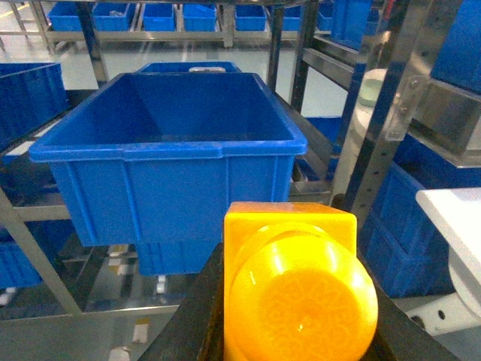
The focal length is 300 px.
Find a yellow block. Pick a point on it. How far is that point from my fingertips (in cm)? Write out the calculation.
Where the fingertips would meet: at (273, 256), depth ≈ 10.0 cm
Yellow block: at (301, 301), depth ≈ 6.2 cm
Ahead = object depth − fingertip depth = 6.2 − 10.0 = -3.8 cm
Right of the fingertips ≈ 0.2 cm
Down from the fingertips ≈ 0.1 cm
Total distance = √(ahead² + right² + down²) = √((-3.8)² + 0.2² + 0.1²) = 3.8 cm
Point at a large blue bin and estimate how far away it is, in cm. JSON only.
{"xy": [32, 90], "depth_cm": 91.7}
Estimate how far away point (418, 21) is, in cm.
45.8
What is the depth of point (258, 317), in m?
0.06
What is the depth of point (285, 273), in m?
0.06
